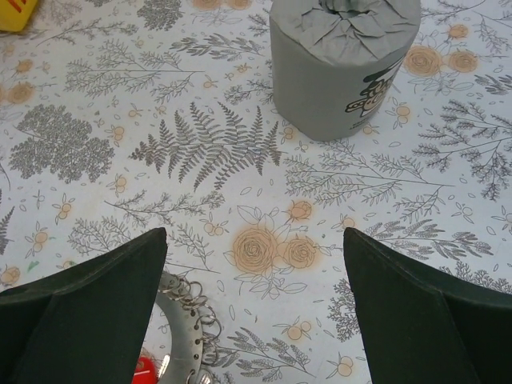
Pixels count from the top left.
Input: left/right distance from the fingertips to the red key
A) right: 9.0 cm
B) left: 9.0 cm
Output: B) left: 9.0 cm
